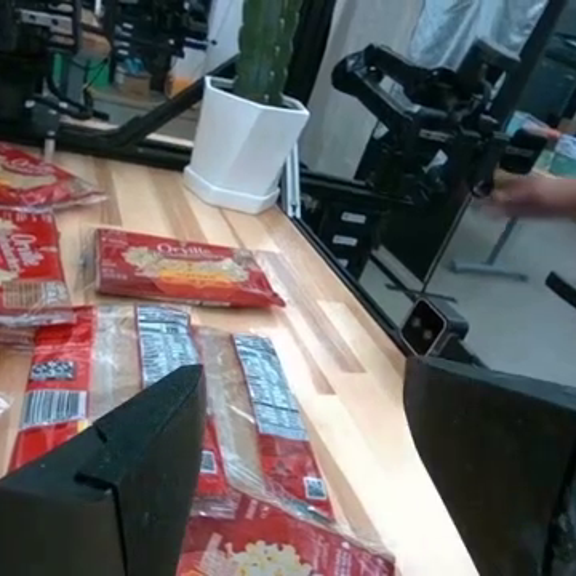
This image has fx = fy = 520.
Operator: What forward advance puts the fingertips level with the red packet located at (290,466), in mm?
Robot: 161 mm
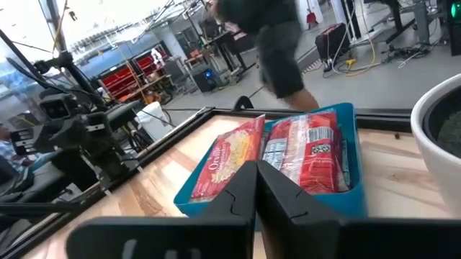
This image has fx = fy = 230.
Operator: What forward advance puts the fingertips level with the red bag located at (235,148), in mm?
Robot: 241 mm
